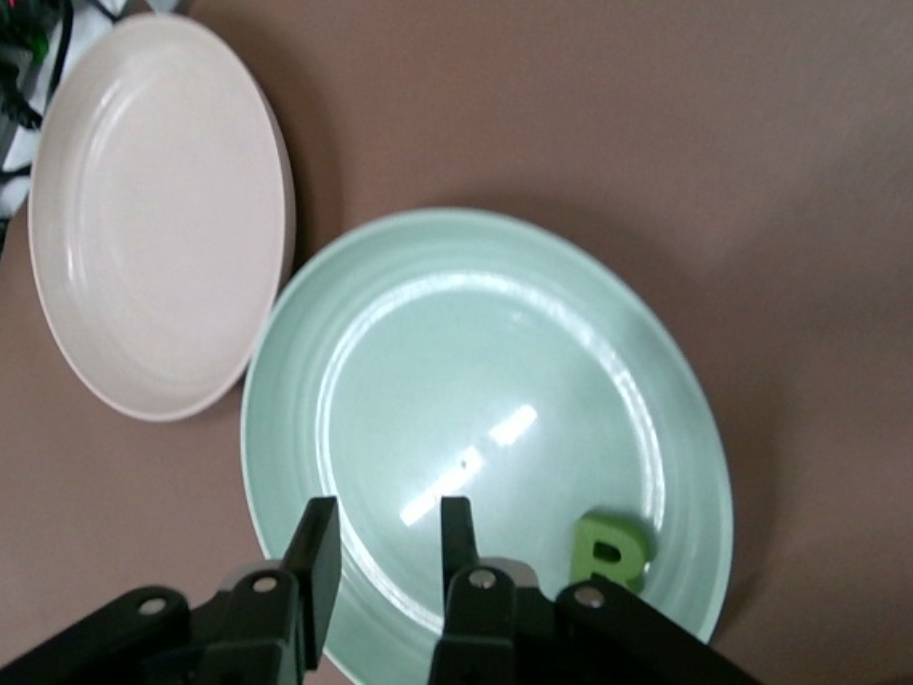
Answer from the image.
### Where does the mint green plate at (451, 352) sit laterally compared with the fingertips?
21 millimetres right

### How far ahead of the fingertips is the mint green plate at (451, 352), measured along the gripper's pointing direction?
about 85 millimetres

